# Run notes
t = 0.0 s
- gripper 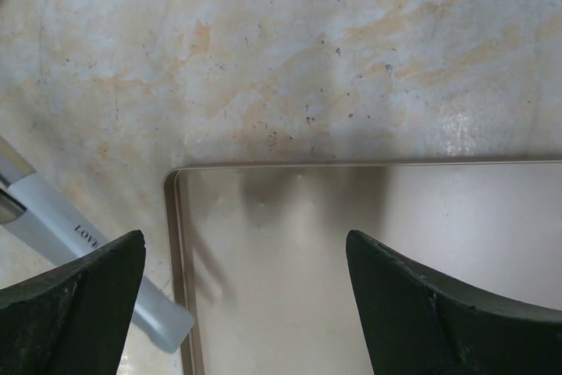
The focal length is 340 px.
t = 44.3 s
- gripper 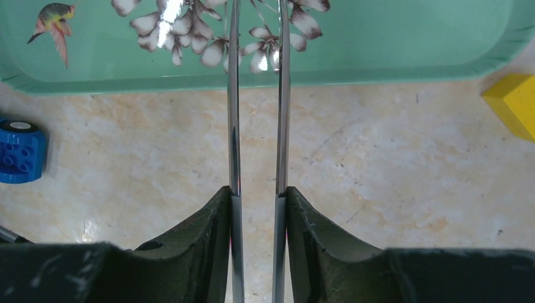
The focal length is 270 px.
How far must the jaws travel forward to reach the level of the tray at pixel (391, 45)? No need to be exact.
125 millimeters.

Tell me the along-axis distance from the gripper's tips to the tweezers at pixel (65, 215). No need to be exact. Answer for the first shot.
Something like 50 millimeters.

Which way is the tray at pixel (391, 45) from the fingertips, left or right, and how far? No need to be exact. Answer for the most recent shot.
Probably 103 millimeters to the right.

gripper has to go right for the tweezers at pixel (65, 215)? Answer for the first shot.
No

